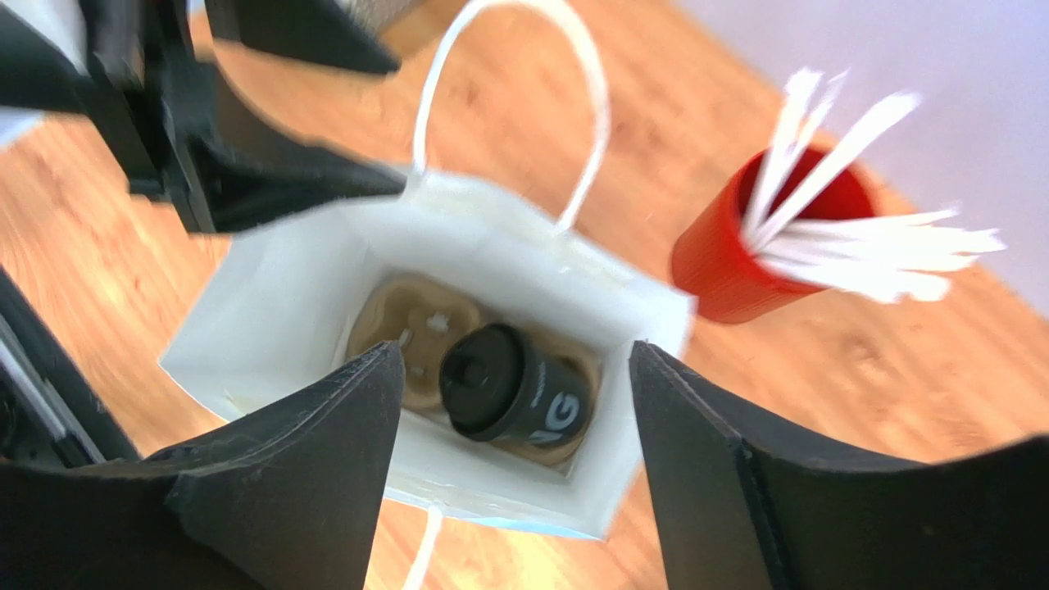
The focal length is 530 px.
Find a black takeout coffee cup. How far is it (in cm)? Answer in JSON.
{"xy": [515, 396], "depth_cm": 36.5}
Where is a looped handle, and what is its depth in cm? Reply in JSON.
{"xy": [592, 70], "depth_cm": 56.0}
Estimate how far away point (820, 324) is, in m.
0.497
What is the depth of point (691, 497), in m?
0.096
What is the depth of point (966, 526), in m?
0.041
